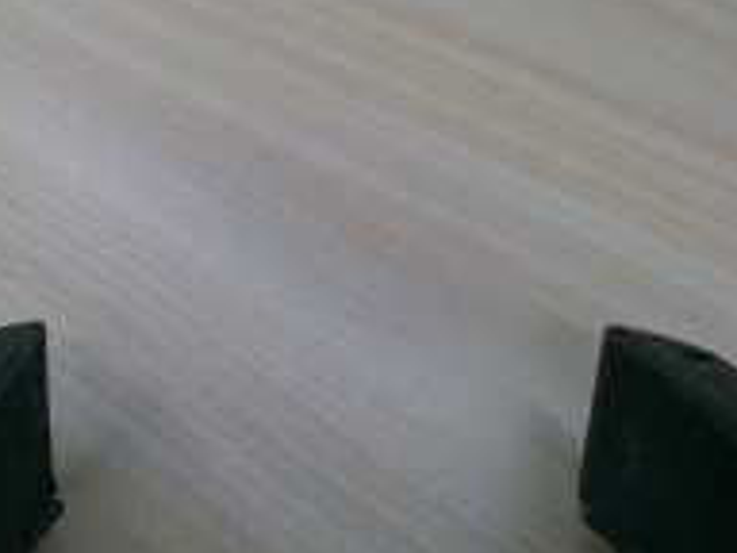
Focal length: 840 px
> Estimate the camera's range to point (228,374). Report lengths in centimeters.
~11.2 centimeters.
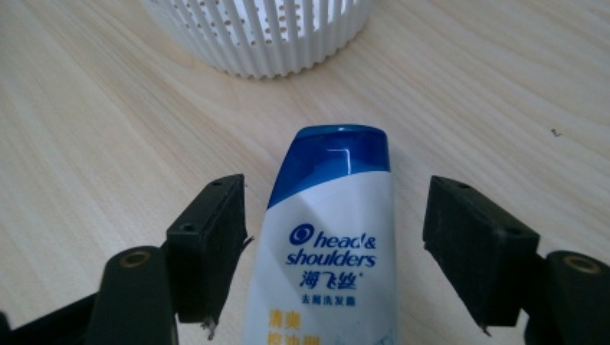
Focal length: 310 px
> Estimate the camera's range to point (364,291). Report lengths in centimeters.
~10.8 centimeters.
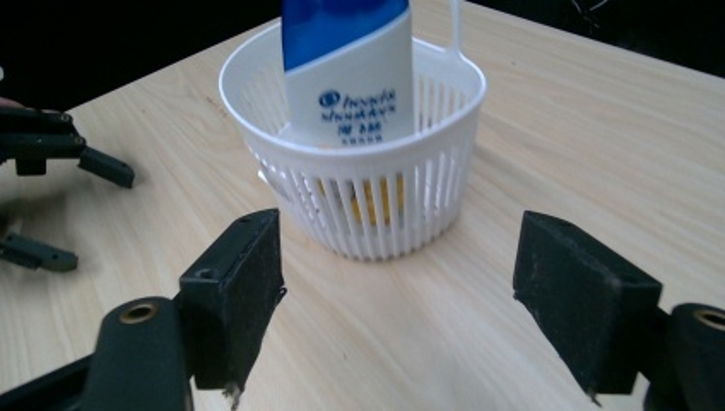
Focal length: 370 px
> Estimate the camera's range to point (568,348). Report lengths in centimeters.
~7.7 centimeters.
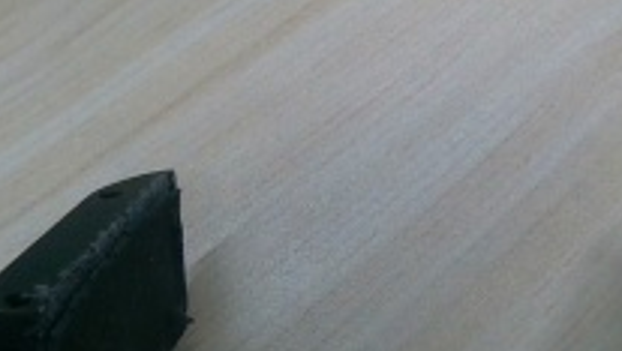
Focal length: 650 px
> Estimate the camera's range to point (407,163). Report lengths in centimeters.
~11.7 centimeters.
